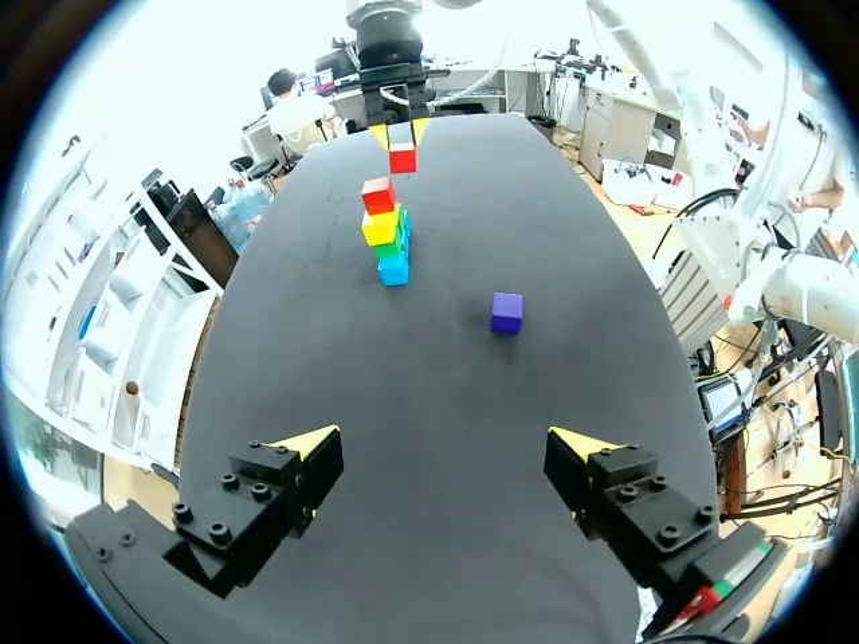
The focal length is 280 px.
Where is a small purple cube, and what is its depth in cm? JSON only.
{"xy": [508, 305], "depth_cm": 28.0}
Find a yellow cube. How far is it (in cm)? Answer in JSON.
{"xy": [380, 227], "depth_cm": 28.3}
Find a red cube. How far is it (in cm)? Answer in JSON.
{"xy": [377, 193], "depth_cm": 26.6}
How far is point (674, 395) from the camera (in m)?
0.230
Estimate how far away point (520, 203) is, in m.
0.415
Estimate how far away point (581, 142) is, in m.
1.725
